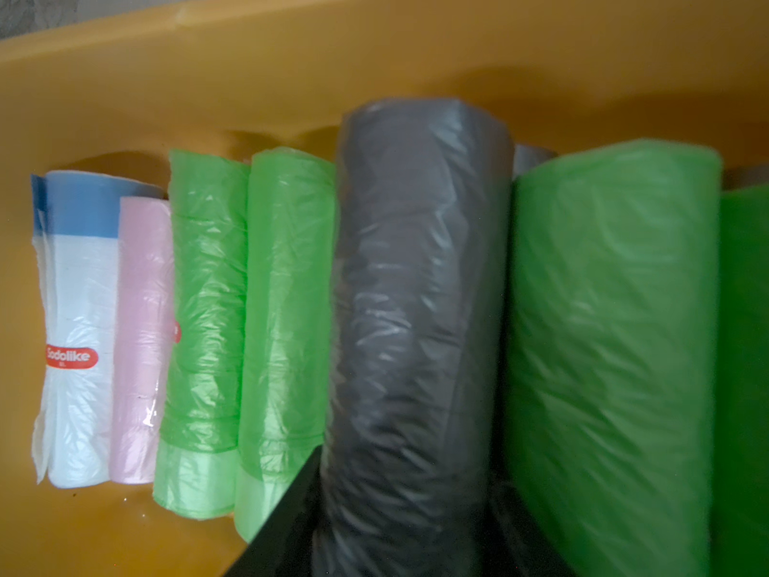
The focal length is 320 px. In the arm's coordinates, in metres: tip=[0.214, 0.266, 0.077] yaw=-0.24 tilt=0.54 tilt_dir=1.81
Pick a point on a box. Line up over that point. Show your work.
Box: pixel (393, 51)
Spot straight below the gripper: (401, 471)
Gap right in the picture ≈ -0.006 m
Gap up in the picture ≈ 0.122 m
Picture right, in the arm's axes = (cos(yaw), sin(yaw)) = (cos(-0.24), sin(-0.24)) = (0.971, -0.238)
Picture up, in the arm's axes = (-sin(yaw), cos(yaw)) = (0.238, 0.971)
Move = gap right * picture right + gap up * picture up = -0.006 * (0.971, -0.238) + 0.122 * (0.238, 0.971) = (0.023, 0.120) m
New position = tip + move = (0.214, 0.266) + (0.023, 0.120) = (0.237, 0.386) m
Length of the move = sqrt(0.023^2 + 0.120^2) = 0.122 m
Lined up before the move (within 0.02 m)? 0.122 >= 0.02, so no
